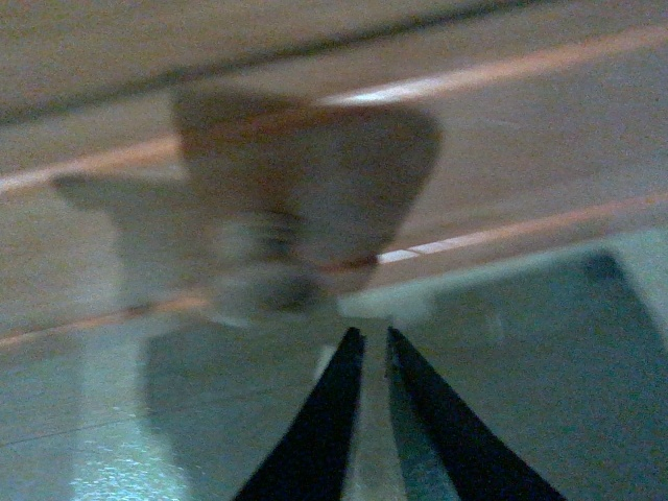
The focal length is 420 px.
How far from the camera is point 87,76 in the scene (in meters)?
0.06

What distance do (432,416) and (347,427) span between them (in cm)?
1.5

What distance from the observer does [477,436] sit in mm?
67

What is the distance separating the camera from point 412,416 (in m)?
0.08

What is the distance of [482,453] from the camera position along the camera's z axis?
64mm

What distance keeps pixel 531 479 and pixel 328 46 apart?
68mm

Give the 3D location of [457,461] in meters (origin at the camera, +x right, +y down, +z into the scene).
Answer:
(0.019, 0.031, 0.062)

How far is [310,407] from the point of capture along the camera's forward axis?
0.07 metres

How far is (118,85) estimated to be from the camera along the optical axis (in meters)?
0.06

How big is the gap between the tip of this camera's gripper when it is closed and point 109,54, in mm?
78

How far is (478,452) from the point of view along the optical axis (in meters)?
0.06

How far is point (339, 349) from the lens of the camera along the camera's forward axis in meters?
0.09

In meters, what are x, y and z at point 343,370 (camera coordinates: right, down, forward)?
(0.002, 0.022, 0.082)

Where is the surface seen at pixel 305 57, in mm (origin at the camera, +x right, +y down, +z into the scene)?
(-4, -28, 59)

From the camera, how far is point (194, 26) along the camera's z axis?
0.190 ft

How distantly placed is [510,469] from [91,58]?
8.6cm

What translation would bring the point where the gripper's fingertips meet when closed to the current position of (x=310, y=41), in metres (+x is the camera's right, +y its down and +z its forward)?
(-0.012, -0.052, -0.043)

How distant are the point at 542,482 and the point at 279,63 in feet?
0.23
